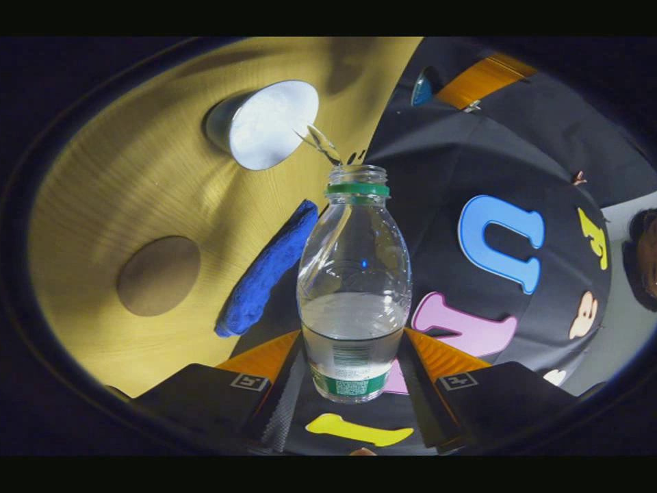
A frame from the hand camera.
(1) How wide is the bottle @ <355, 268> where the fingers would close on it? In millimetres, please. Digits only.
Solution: 59
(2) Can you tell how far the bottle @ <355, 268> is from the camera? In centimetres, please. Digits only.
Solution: 9.8
